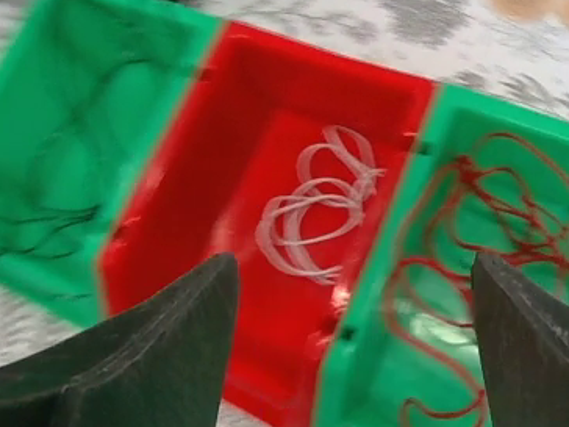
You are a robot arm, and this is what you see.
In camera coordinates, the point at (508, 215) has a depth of 324 mm.
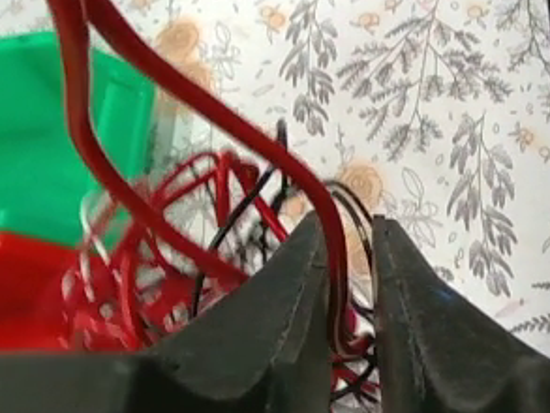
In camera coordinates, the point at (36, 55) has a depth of 422 mm.
